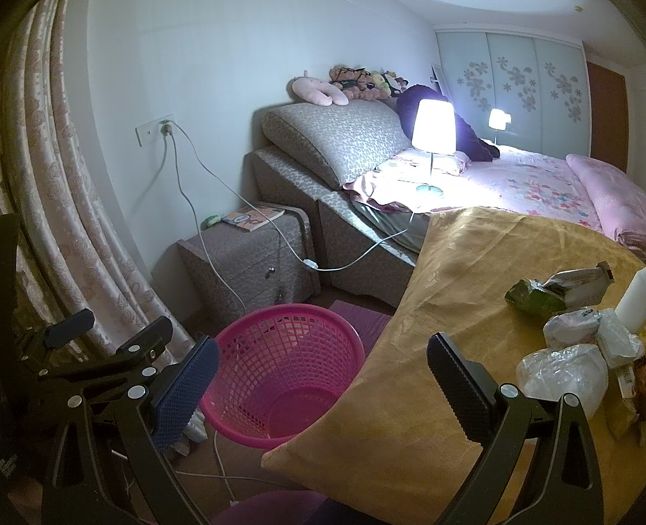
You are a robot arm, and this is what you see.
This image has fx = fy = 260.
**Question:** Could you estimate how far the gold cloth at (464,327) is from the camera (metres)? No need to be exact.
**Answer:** Close to 0.21 m.

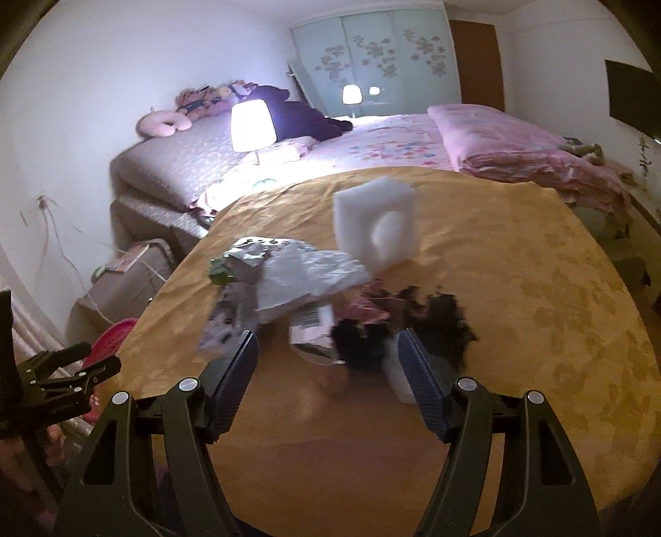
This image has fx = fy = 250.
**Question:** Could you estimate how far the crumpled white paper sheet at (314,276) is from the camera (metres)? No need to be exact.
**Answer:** Close to 0.19 m.

